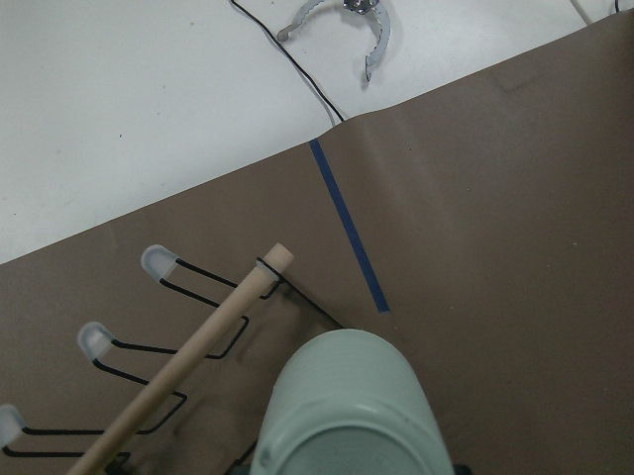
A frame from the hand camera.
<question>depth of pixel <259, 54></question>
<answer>About 648 millimetres.</answer>
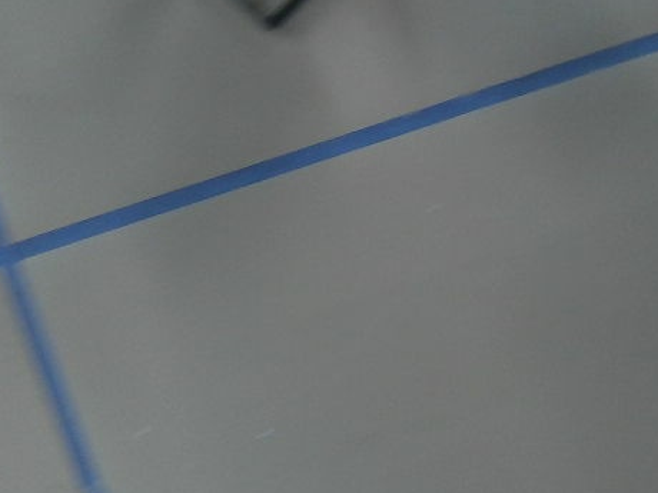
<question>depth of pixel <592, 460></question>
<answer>About 341 millimetres.</answer>
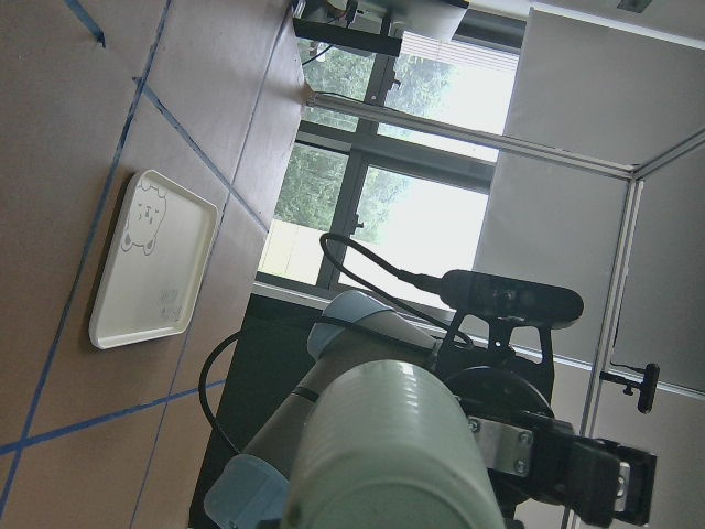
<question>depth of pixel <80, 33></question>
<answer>About 448 millimetres.</answer>
